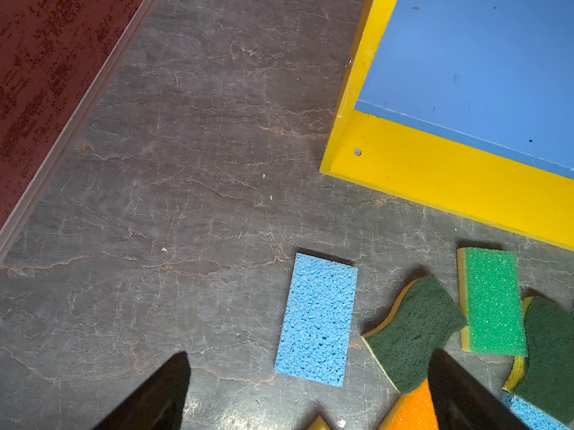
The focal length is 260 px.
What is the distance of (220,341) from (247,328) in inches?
1.21

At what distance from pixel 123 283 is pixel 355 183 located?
11.75 inches

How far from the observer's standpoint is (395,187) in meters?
0.333

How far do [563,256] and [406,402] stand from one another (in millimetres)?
289

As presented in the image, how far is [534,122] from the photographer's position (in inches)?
8.17

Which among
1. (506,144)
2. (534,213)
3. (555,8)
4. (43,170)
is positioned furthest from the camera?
(43,170)

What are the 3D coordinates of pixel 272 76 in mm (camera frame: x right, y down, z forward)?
(-20, -188, 384)

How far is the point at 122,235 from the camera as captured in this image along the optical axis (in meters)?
0.325

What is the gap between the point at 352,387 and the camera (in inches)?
11.29

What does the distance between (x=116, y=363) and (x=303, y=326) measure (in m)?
0.199

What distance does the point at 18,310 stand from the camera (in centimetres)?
30.3

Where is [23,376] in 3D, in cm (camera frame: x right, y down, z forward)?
(-26.4, 15.3, 28.8)

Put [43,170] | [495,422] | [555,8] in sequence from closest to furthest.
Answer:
[495,422], [555,8], [43,170]

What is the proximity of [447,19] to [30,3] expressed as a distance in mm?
452

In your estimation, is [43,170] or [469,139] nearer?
[469,139]

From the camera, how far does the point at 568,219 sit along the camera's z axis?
326 mm

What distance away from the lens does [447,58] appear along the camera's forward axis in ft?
0.728

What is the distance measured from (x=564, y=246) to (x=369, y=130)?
304 mm

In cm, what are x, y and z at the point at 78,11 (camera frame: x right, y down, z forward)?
(-27.7, -25.5, 37.7)

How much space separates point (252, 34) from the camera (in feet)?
1.316

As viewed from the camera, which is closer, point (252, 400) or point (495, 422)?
point (495, 422)

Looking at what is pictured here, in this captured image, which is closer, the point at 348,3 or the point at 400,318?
the point at 400,318

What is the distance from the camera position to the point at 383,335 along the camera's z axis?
0.911 feet
